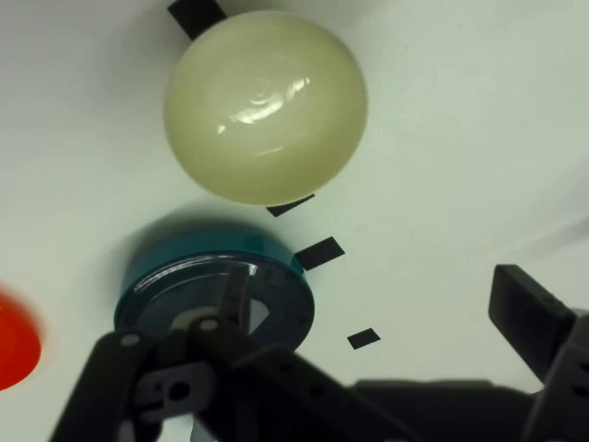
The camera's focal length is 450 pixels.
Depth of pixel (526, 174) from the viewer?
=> 0.28 m
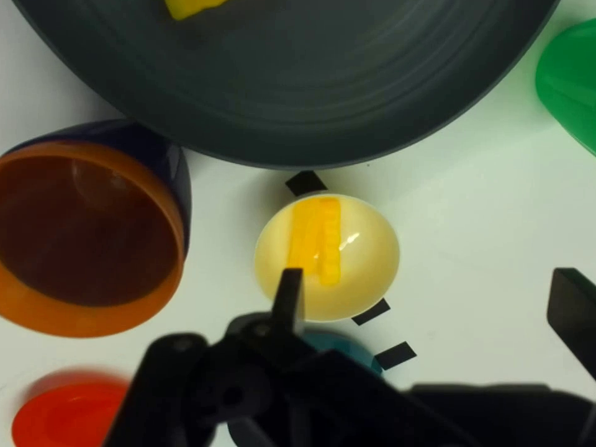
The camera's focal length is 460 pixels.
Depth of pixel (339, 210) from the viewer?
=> 0.26 m
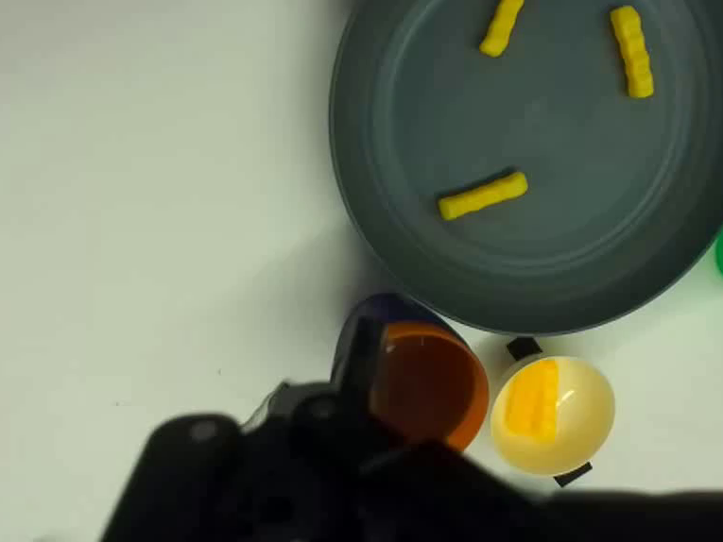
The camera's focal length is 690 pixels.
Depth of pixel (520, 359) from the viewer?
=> 0.44 m
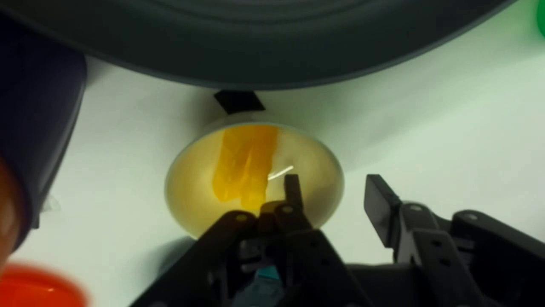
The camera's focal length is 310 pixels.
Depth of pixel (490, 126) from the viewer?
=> 0.18 m
